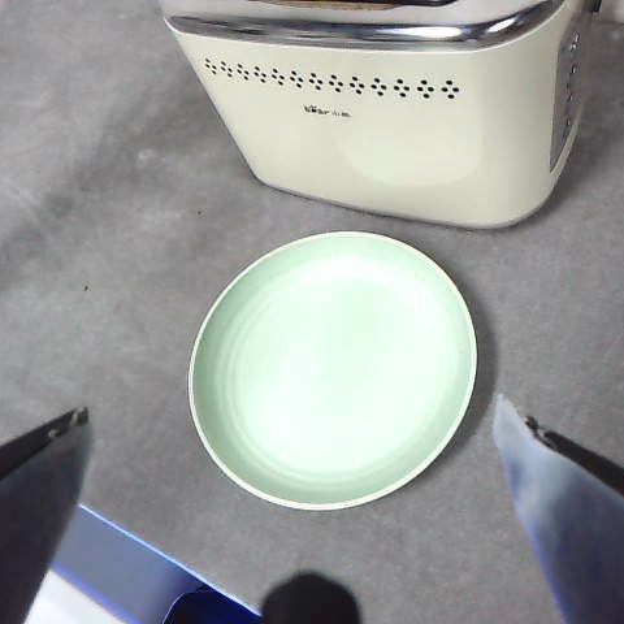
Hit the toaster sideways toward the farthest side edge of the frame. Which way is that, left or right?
left

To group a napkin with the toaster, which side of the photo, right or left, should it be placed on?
right

